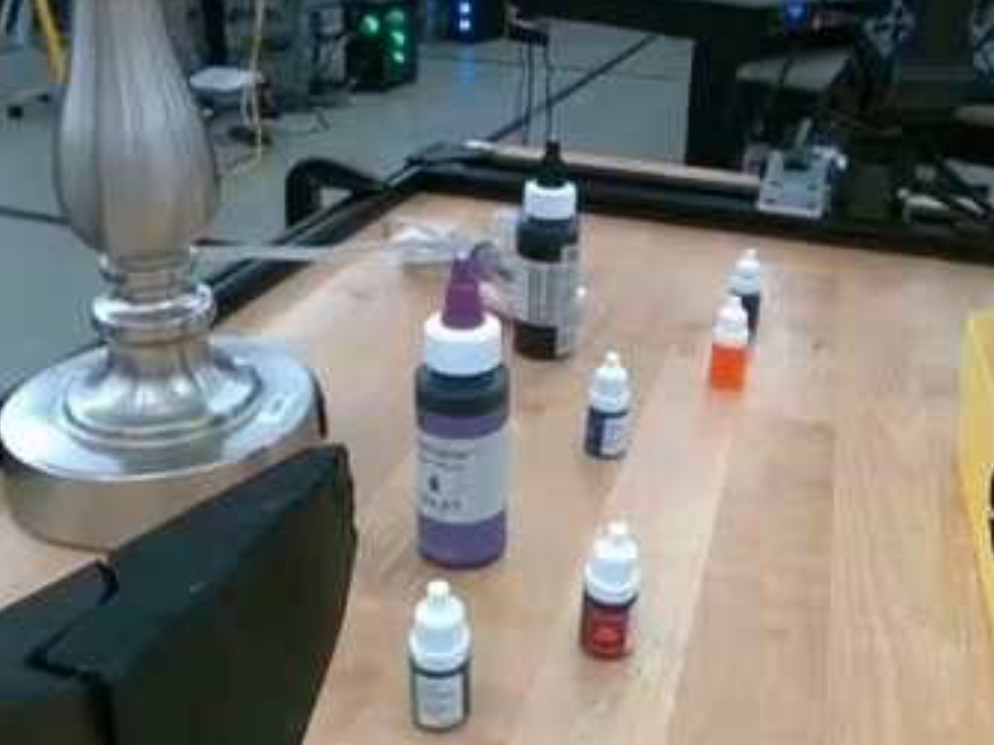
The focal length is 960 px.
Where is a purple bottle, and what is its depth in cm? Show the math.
Pixel: (461, 375)
Endpoints: (462, 259), (462, 565)
Apparent size = 565 - 259 = 306 px
Physical size ≈ 11.4 cm
Depth = focal length × physical size / apparent size = 960 × 11.4 / 306 = 35.8 cm
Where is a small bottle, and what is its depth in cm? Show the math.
Pixel: (440, 627)
Endpoints: (440, 580), (440, 728)
Apparent size = 728 - 580 = 148 px
Physical size ≈ 4.6 cm
Depth = focal length × physical size / apparent size = 960 × 4.6 / 148 = 29.8 cm
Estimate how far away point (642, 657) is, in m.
0.324
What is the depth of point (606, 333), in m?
0.562
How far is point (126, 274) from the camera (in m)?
0.363
